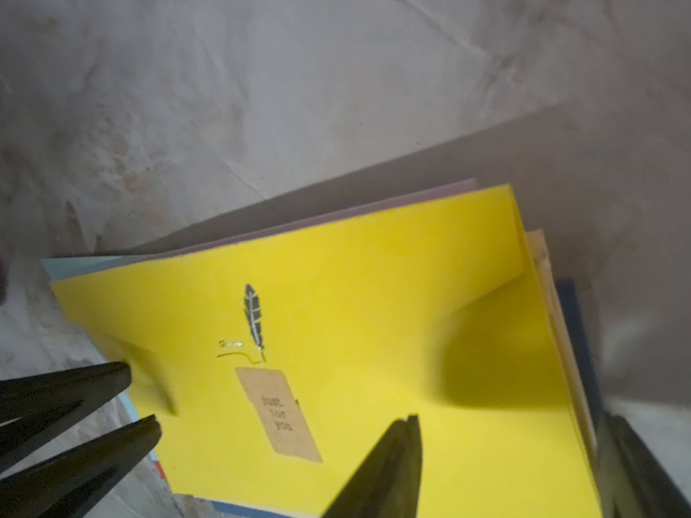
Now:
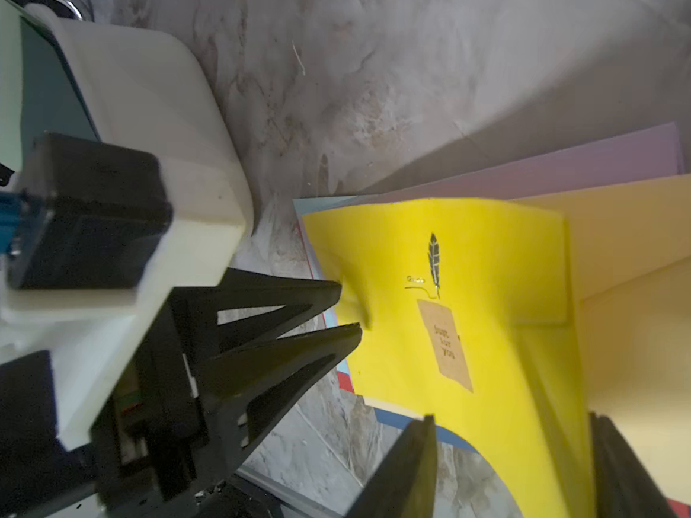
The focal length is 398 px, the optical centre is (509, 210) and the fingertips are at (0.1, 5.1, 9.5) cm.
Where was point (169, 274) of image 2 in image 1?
out of view
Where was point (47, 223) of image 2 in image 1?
out of view
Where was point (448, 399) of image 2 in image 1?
[291, 477]
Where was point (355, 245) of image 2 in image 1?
[135, 316]
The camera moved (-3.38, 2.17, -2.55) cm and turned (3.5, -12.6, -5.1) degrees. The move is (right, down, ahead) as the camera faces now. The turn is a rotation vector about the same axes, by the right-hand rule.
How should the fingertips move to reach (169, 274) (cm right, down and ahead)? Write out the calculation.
Match in image 1: out of view, so can't triangulate
Estimated depth ≈ 11.6 cm
Right of the camera ≈ -9.9 cm
Down from the camera ≈ 1.7 cm
From the fingertips = (right, down, depth) - fingertips = (-9.9, 1.7, 11.6) - (0.1, 5.1, 9.5) = (-10.0, -3.4, 2.1) cm
Between the fingers? no
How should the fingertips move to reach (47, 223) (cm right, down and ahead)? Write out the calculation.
Match in image 1: out of view, so can't triangulate
Estimated depth ≈ 8.9 cm
Right of the camera = (x - centre x) × depth / focal length = (47 - 509) × 8.9 / 398 = -10.3 cm
Down from the camera = (y - centre y) × depth / focal length = (223 - 210) × 8.9 / 398 = 0.3 cm
From the fingertips = (right, down, depth) - fingertips = (-10.3, 0.3, 8.9) - (0.1, 5.1, 9.5) = (-10.4, -4.8, -0.6) cm
Between the fingers? no
